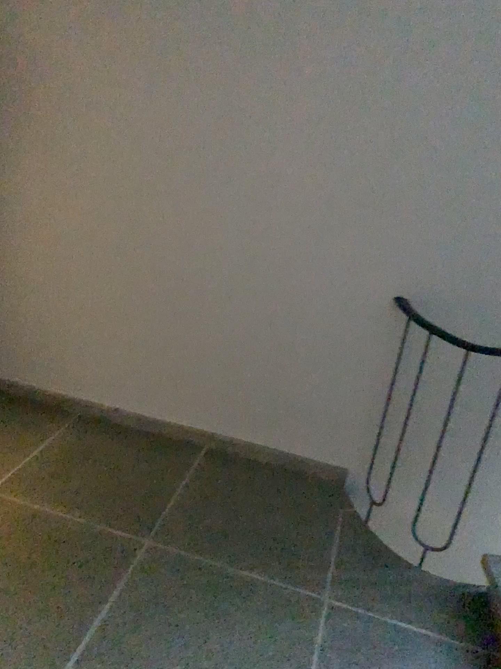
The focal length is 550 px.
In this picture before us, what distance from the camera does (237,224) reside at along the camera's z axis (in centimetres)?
230

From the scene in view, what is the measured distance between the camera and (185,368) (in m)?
2.59

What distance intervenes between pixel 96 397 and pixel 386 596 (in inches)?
62.7

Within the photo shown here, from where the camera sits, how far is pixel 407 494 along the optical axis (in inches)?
98.4

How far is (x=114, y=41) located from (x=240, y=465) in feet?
6.15

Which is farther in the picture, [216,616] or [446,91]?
[446,91]

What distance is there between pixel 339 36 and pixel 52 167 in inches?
51.7

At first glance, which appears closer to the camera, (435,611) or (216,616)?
(216,616)

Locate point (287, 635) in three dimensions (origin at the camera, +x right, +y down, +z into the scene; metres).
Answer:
(0.12, 0.99, 1.78)

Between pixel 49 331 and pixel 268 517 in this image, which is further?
pixel 49 331

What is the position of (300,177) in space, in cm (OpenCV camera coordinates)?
(20, -59, 218)

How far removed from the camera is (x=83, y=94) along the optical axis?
7.51ft

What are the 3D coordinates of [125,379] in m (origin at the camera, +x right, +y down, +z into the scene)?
(-0.60, 0.25, 2.69)

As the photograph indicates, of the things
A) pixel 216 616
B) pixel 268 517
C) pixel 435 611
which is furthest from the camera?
pixel 268 517

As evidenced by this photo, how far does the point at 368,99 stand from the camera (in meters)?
2.02

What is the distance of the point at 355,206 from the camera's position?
216 centimetres

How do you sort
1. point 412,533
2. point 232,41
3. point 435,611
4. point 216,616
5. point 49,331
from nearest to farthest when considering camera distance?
point 216,616 → point 435,611 → point 232,41 → point 412,533 → point 49,331

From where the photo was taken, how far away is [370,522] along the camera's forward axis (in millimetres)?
2584

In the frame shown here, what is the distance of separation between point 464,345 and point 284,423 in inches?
33.7

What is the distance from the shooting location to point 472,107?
1.94m

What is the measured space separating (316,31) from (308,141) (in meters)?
0.38

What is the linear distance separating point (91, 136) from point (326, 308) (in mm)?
1225

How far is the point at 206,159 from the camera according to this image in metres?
2.24
